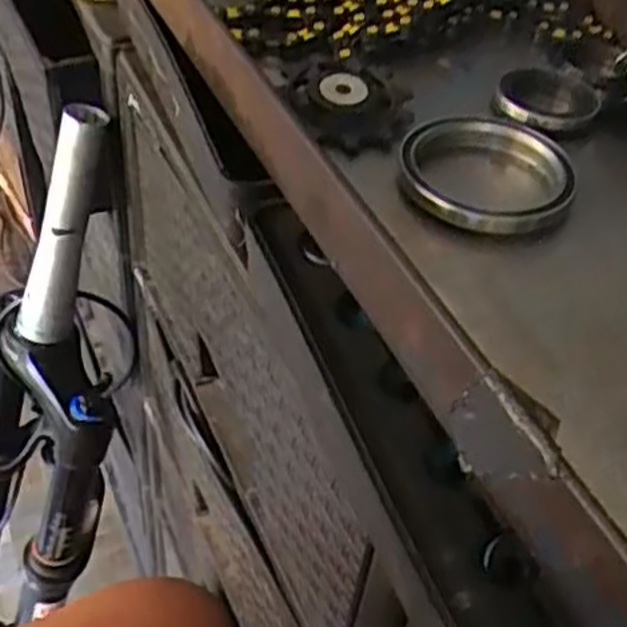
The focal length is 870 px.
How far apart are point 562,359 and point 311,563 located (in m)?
0.241

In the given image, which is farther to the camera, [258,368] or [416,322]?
[258,368]

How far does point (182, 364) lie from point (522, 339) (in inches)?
14.90

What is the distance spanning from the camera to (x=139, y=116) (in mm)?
516

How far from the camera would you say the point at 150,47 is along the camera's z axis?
1.541 ft

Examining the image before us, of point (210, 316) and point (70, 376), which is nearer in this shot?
point (210, 316)

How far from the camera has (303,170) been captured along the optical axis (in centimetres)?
23.5

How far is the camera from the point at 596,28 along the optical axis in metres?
0.323

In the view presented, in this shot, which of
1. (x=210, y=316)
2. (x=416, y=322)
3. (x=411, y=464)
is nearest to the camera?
(x=416, y=322)

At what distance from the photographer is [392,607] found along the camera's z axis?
0.328m

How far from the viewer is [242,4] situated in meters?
0.307

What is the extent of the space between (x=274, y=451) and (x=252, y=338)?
0.187ft

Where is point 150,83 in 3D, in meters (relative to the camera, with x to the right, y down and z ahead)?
(-0.089, -0.126, 0.478)

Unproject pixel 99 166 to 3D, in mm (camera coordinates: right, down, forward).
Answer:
(-144, -99, 587)

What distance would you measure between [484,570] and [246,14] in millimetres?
201

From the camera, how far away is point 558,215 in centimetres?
23.9

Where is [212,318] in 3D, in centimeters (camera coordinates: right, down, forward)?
(-5.3, 0.3, 45.8)

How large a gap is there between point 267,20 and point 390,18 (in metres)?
0.043

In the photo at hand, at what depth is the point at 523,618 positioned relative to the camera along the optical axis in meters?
0.241

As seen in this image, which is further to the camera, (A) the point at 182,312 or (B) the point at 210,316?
(A) the point at 182,312

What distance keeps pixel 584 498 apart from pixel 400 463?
0.379 feet

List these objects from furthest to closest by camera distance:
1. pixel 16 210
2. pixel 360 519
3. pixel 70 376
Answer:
pixel 16 210, pixel 70 376, pixel 360 519

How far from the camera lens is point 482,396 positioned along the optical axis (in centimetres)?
17.6
